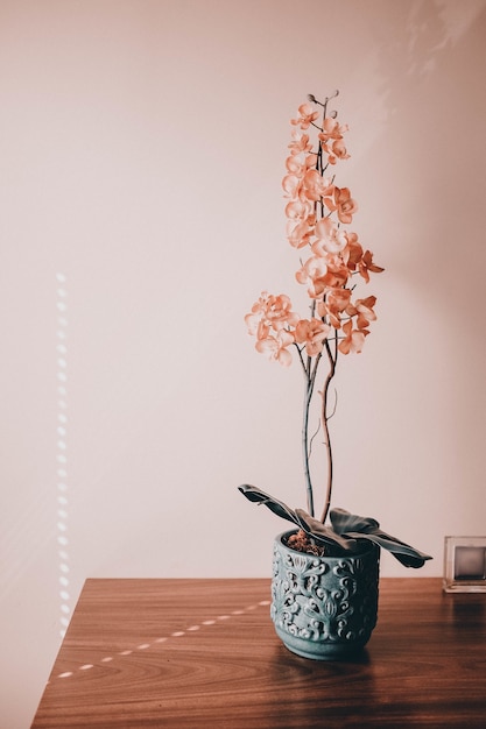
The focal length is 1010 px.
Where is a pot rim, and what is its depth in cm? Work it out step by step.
Location: (361, 552)
Opposite edges: (275, 540), (379, 553)
Span in pixels = √((379 − 275)² + (553 − 540)²) = 105 px
Real span ≈ 11.9 cm
Depth = focal length × real span / span in pixels = 1010 × 11.9 / 105 = 114.5 cm
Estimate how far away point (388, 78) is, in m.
1.348
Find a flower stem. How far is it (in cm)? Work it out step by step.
Location: (325, 427)
Opposite edges: (323, 523), (328, 341)
Span in pixels = √((328 − 323)² + (523 − 341)²) = 182 px
Real span ≈ 21.6 cm
Depth = focal length × real span / span in pixels = 1010 × 21.6 / 182 = 119.9 cm
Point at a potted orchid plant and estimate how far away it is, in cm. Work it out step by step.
Location: (318, 356)
Opposite edges: (309, 96), (328, 655)
Span in pixels = √((328 − 309)² + (655 − 96)²) = 559 px
Real span ≈ 64.9 cm
Depth = focal length × real span / span in pixels = 1010 × 64.9 / 559 = 117.3 cm
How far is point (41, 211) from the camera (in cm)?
133.5
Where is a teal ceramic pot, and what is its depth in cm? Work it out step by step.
Location: (324, 600)
Opposite edges: (291, 531), (349, 656)
Span in pixels = √((349 − 291)² + (656 − 531)²) = 138 px
Real span ≈ 15.3 cm
Depth = focal length × real span / span in pixels = 1010 × 15.3 / 138 = 112.0 cm
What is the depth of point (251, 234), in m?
1.349
